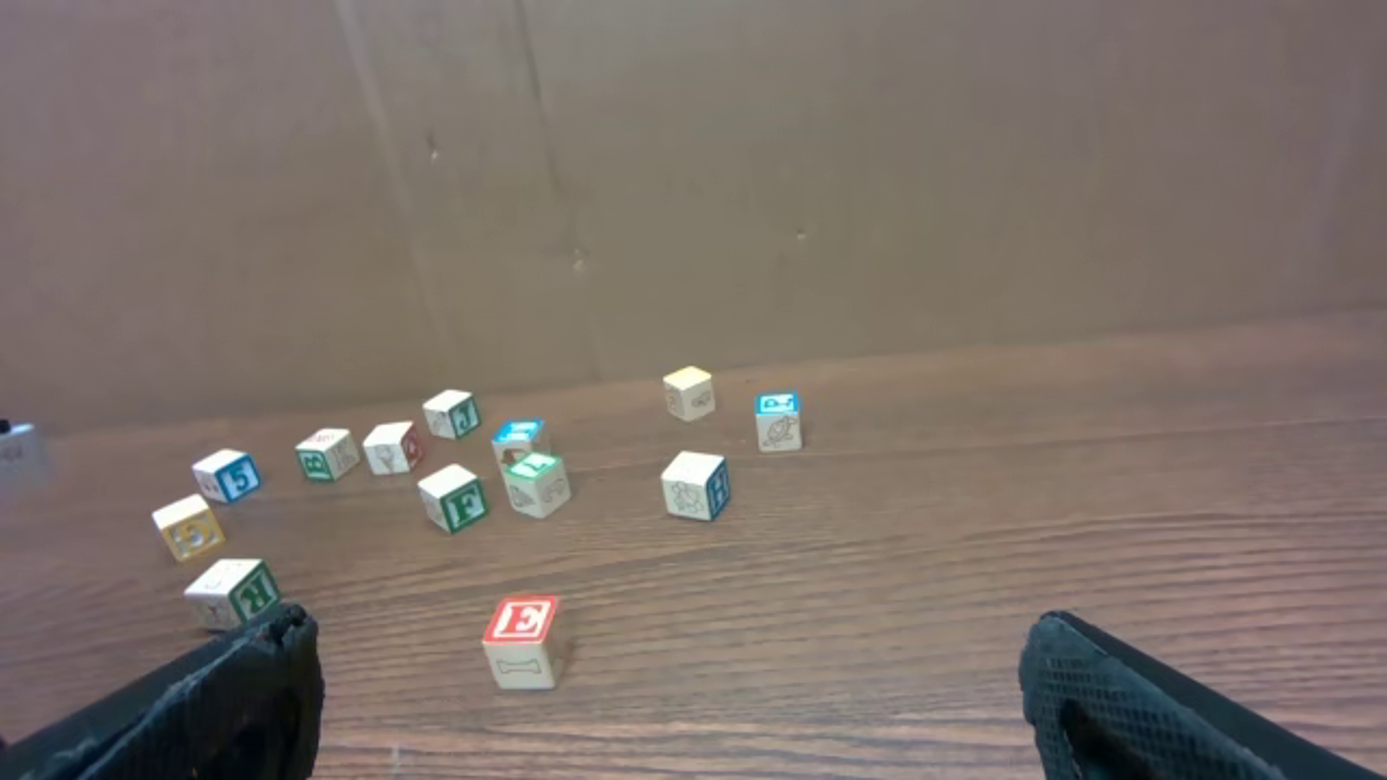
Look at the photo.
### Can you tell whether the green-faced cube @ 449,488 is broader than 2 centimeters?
yep

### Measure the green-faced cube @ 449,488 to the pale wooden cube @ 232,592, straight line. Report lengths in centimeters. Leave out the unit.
12.9

